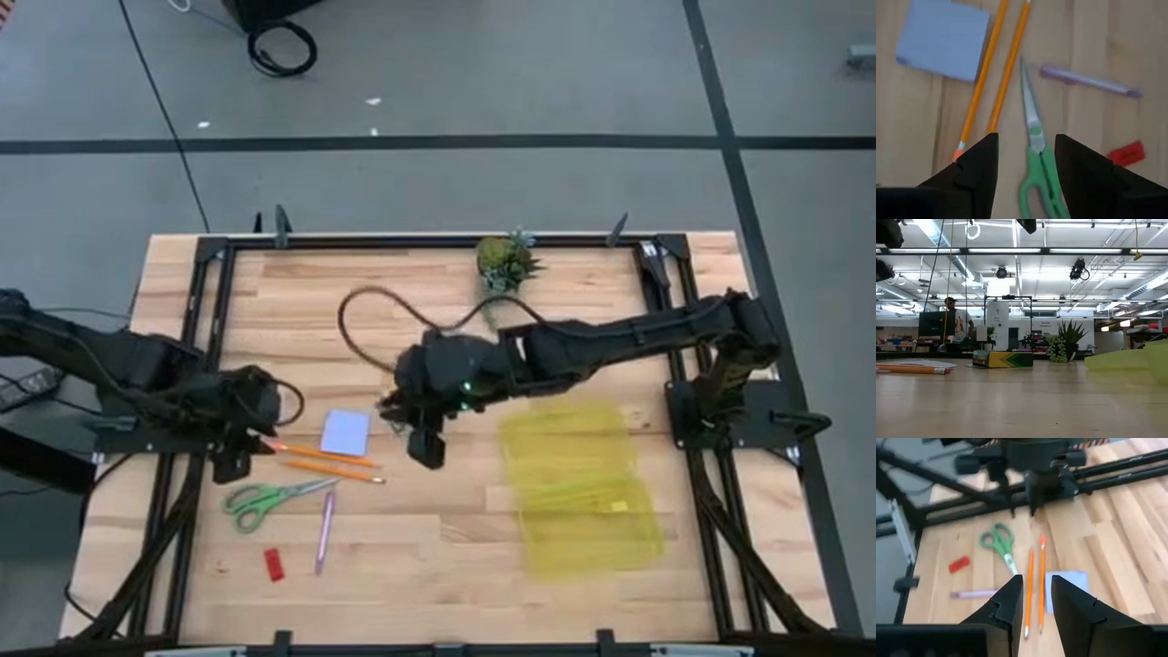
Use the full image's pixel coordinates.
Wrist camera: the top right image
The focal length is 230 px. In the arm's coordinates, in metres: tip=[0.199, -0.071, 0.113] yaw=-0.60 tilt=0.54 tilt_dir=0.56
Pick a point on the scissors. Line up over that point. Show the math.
Scissors: at (1040, 169)
Spot straight below the gripper: (989, 143)
Offset right in the image ~ 0.052 m
Offset up in the image ~ -0.027 m
Image right, in the arm's axes = (cos(yaw), sin(yaw)) = (cos(-0.60), sin(-0.60)) = (0.825, -0.565)
Image up, in the arm's axes = (-sin(yaw), cos(yaw)) = (0.565, 0.825)
Move = offset right * image right + offset up * image up = 0.052 * (0.825, -0.565) + (-0.027) * (0.565, 0.825) = (0.028, -0.052) m
New position = tip + move = (0.199, -0.071) + (0.028, -0.052) = (0.227, -0.123) m
Length of the move = sqrt(0.028**2 + (-0.052)**2) = 0.059 m
Lined up before moving (within 0.02 m)? 0.059 >= 0.02, so no
